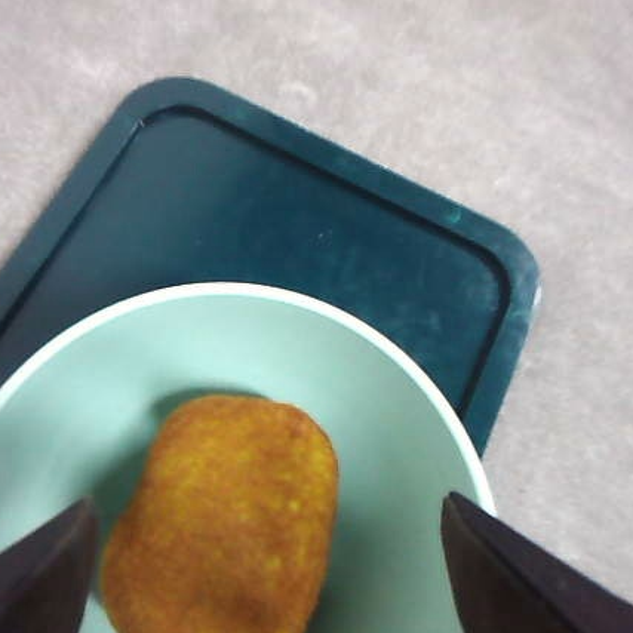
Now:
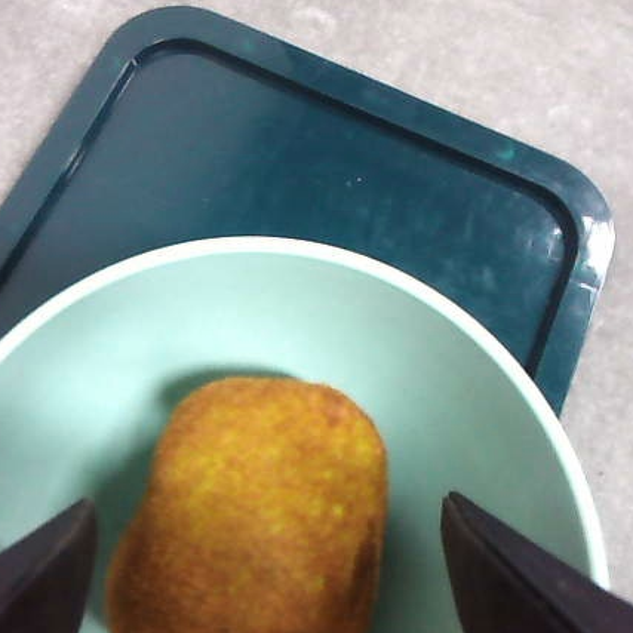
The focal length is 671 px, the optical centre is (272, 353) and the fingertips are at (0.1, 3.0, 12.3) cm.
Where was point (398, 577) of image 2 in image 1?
[340, 562]
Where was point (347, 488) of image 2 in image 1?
[303, 488]
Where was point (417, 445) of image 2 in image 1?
[364, 457]
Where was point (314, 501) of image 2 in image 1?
[276, 497]
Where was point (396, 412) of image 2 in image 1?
[348, 430]
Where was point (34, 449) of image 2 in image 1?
[47, 450]
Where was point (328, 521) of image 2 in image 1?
[286, 513]
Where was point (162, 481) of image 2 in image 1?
[153, 476]
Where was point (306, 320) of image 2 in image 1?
[277, 352]
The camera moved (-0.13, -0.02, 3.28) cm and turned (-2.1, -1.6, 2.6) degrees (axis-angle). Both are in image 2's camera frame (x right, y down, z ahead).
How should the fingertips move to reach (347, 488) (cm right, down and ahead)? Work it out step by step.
Match in image 1: (303, 488)
Lens distortion: small
With the camera's turn undone = (303, 488) rotated by (2.1, 1.6, -2.6) degrees = (327, 461)
Parallax in y = 461 - 488 = -27 px
Pixels from centre = 461 - 353 = 108 px
Depth = (focal length * move down - pixels from centre * move ahead) / parallax = (671 * (-0.02) - 108 * 3.28) / (-27) = (-13.42 - 354.24) / (-27) = -367.66 / (-27) = 13.6 cm
Right of the camera = (x - centre x) * depth / focal length = (347 - 272) * 13.6 / 671 = 1.5 cm
Down from the camera = (y - centre y) * depth / focal length = (488 - 353) * 13.6 / 671 = 2.7 cm
From the fingertips = (right, down, depth) - fingertips = (1.5, 2.7, 13.6) - (0.1, 3.0, 12.3) = (1.4, -0.3, 1.3) cm
If I closed now, would that point be between the fingertips? maybe
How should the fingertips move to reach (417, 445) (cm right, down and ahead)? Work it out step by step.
Match in image 1: (364, 457)
Lens distortion: small
With the camera's turn undone = (364, 457) rotated by (2.1, 1.6, -2.6) degrees = (387, 428)
Parallax in x = 387 - 417 = -30 px
Pixels from centre = 387 - 272 = 115 px
Depth = (focal length * move right - pixels from centre * move ahead) / parallax = (671 * (-0.13) - 115 * 3.28) / (-30) = (-87.23 - 377.2) / (-30) = -464.43 / (-30) = 15.5 cm
Right of the camera = (x - centre x) * depth / focal length = (417 - 272) * 15.5 / 671 = 3.3 cm
Down from the camera = (y - centre y) * depth / focal length = (445 - 353) * 15.5 / 671 = 2.1 cm
From the fingertips = (right, down, depth) - fingertips = (3.3, 2.1, 15.5) - (0.1, 3.0, 12.3) = (3.2, -0.9, 3.2) cm
If I closed now, would that point be between the fingertips? no
